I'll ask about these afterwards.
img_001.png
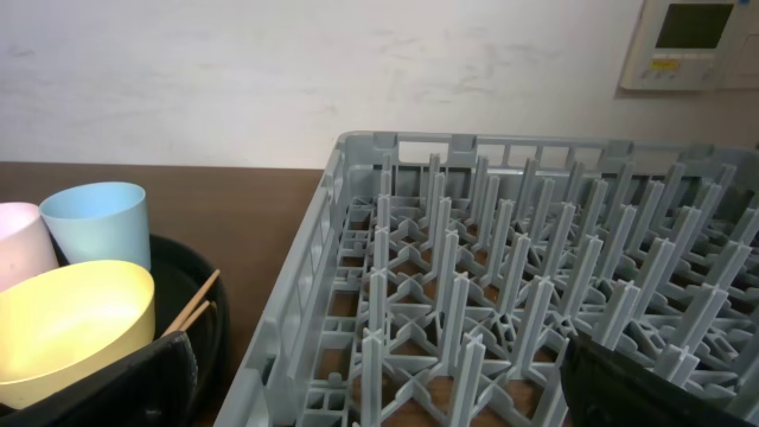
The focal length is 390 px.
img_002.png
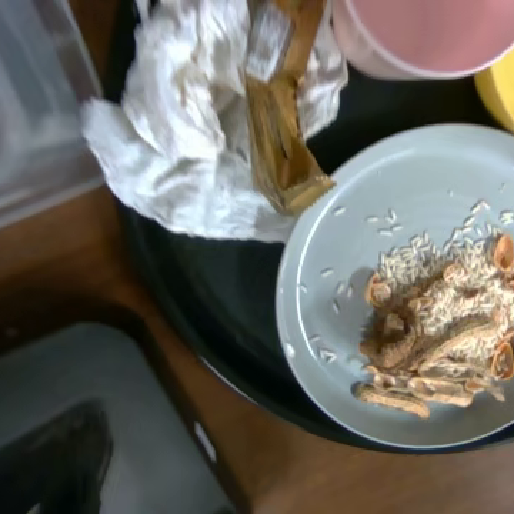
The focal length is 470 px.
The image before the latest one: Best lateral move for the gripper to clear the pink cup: right.
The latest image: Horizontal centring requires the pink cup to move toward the left.
